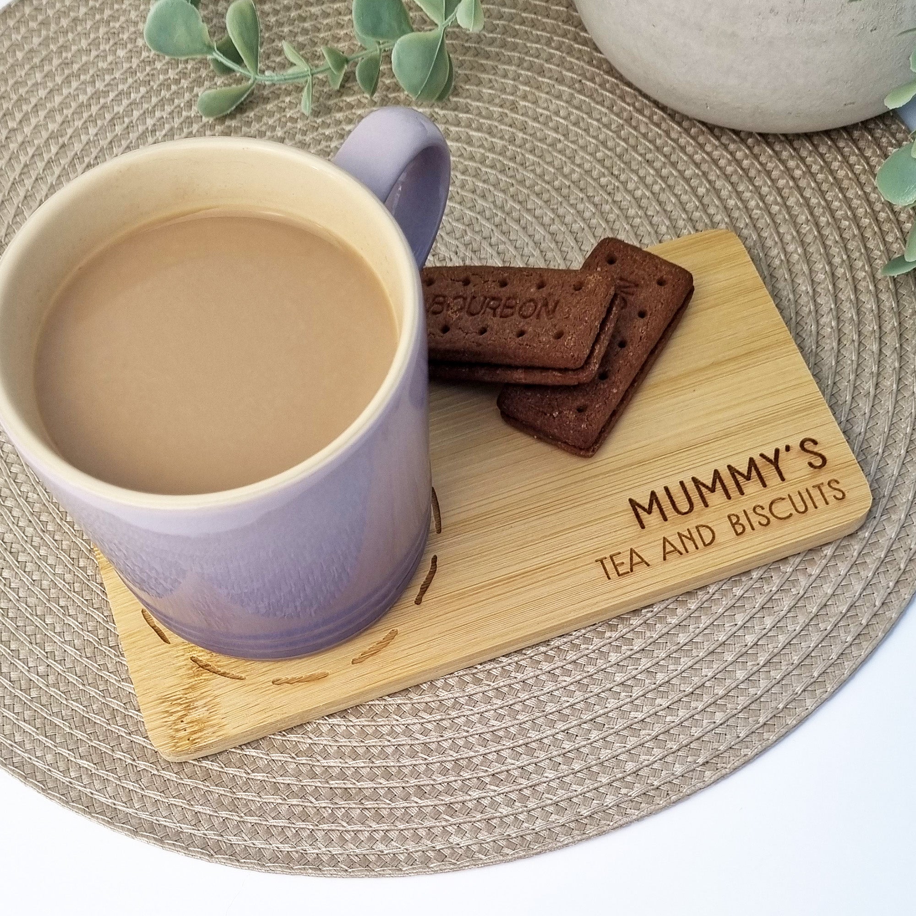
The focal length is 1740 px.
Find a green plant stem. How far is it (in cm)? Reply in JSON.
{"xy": [314, 70], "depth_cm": 53.2}
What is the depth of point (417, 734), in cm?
45.7
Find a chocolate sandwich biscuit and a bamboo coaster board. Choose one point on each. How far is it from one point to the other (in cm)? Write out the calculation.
Chocolate sandwich biscuit: at (621, 361), depth ≈ 47.1 cm
Bamboo coaster board: at (554, 522), depth ≈ 46.3 cm
Difference across the image ≈ 4.7 cm
Depth difference = 47.1 − 46.3 = 0.8 cm
Straight-line distance = √(difference across the image² + depth difference²) = √(4.7² + 0.8²) = 4.8 cm
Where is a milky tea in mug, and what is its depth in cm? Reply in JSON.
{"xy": [210, 351], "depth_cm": 40.2}
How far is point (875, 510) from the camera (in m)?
0.475
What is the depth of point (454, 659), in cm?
45.2
